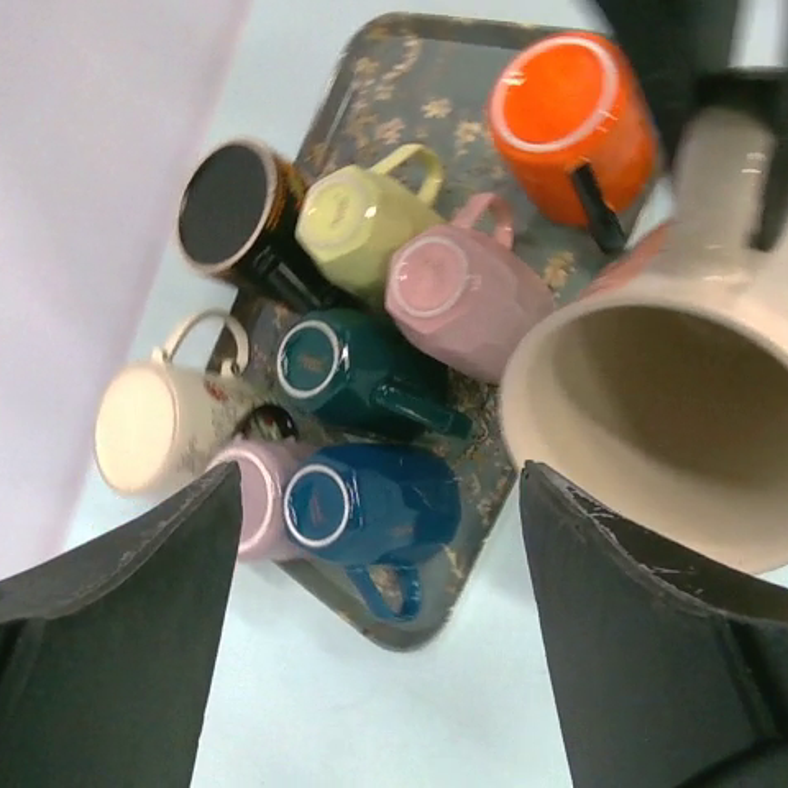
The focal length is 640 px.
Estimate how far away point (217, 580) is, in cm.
12.8
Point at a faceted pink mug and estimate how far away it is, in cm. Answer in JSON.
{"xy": [465, 299], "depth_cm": 34.7}
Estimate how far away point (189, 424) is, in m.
0.458
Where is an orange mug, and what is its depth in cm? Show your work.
Pixel: (570, 123)
Endpoints: (525, 50), (629, 205)
Size in pixels = √((629 − 525)² + (205 − 50)²) = 187 px
Real size ≈ 11.5 cm
Depth = focal length × real size / size in pixels = 640 × 11.5 / 187 = 39.4 cm
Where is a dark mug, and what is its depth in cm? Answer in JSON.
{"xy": [366, 504], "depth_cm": 36.5}
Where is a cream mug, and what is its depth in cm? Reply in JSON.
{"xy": [690, 393], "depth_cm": 22.6}
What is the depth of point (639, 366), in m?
0.228
